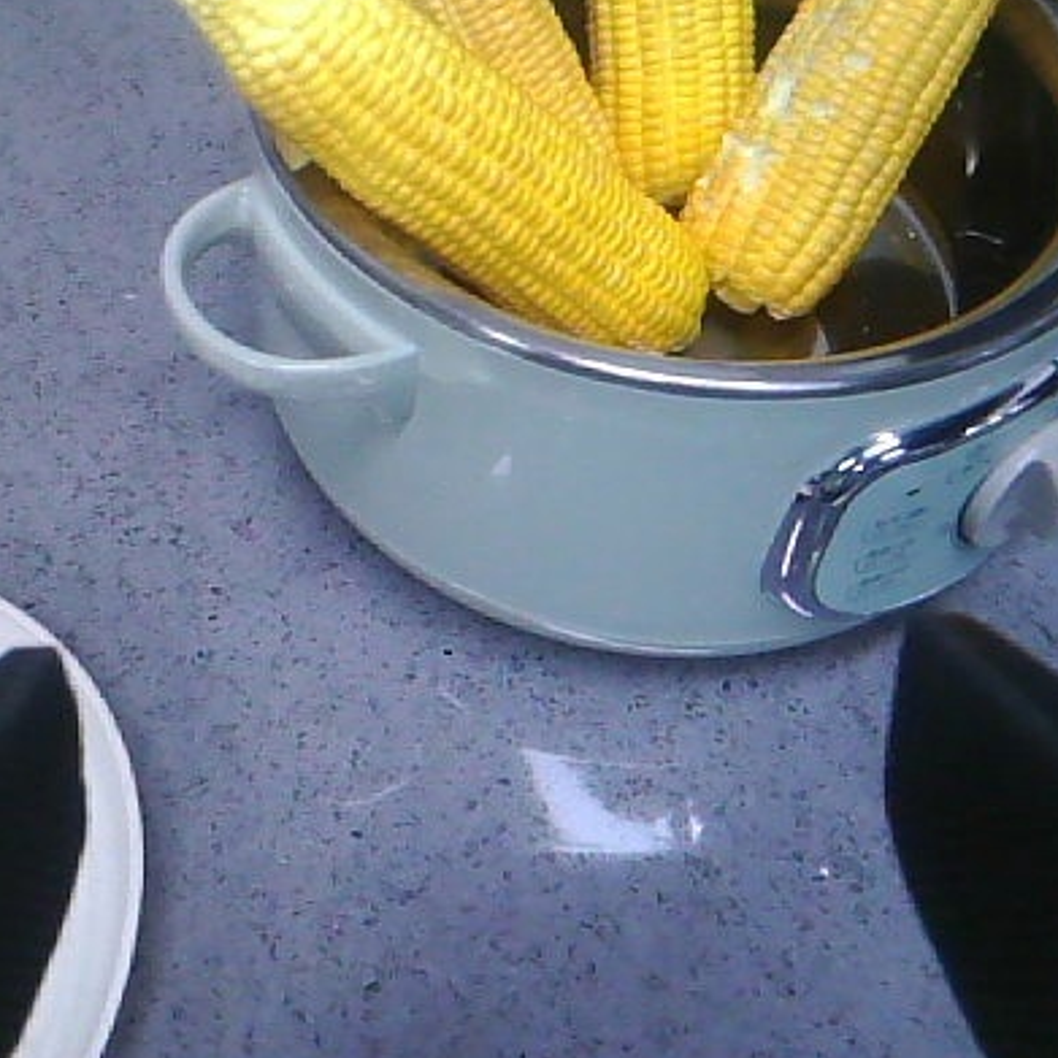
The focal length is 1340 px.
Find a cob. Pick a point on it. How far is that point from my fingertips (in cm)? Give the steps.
Where the fingertips would meet: at (490, 713), depth ≈ 12.0 cm
Cob: at (418, 125), depth ≈ 31.1 cm
Ahead = object depth - fingertip depth = 31.1 - 12.0 = 19.1 cm
Right of the fingertips ≈ -1.6 cm
Down from the fingertips ≈ -8.9 cm
Straight-line distance = sqrt(ahead^2 + right^2 + down^2) = sqrt(19.1^2 + (-1.6)^2 + (-8.9)^2) = 21.1 cm
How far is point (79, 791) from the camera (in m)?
0.124
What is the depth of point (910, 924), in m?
0.352
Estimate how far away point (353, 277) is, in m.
0.312
